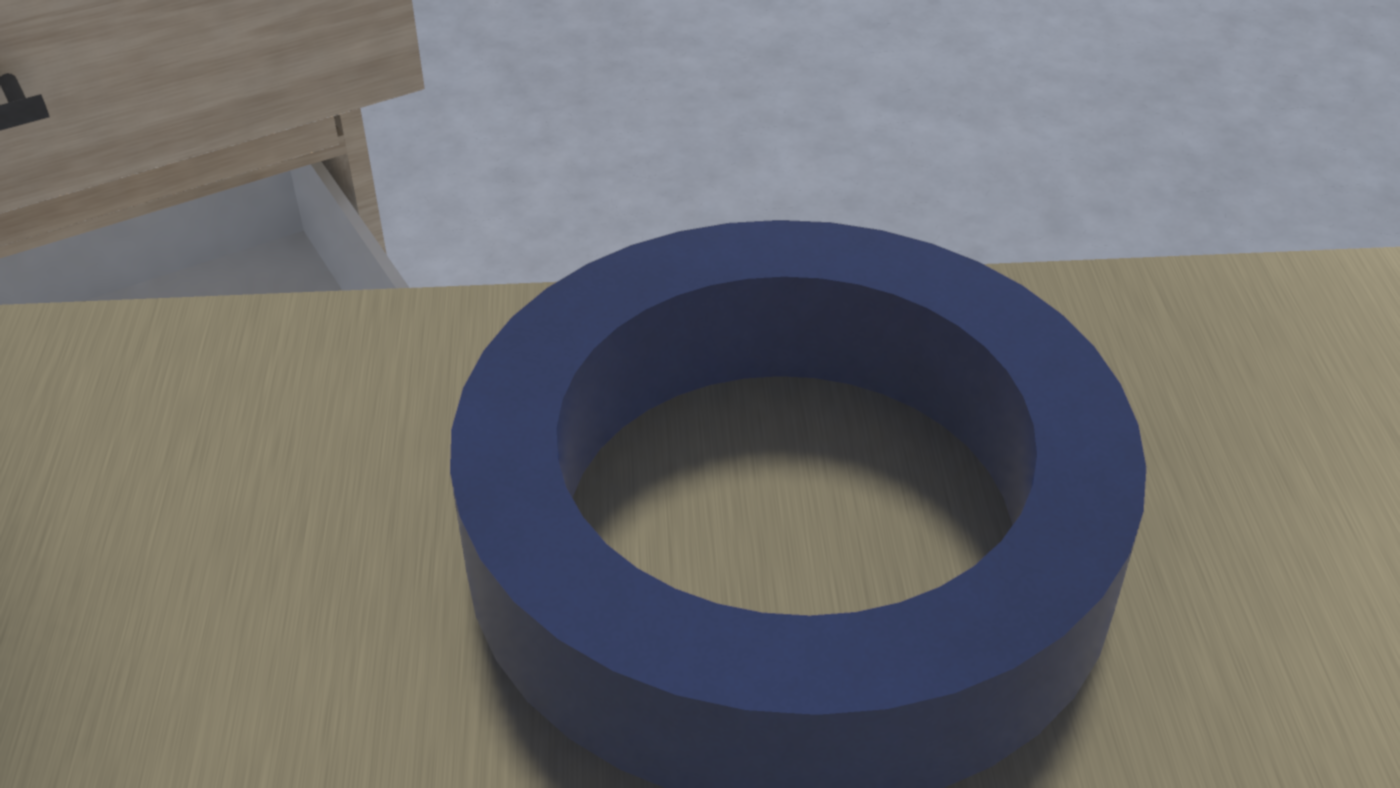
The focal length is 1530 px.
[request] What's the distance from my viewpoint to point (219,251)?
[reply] 47.3 inches.
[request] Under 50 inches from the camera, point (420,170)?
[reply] No.
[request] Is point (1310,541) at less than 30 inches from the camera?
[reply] Yes.
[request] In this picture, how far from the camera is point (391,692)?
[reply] 9.2 inches.
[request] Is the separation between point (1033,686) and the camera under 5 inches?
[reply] No.
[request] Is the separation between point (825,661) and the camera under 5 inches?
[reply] No.
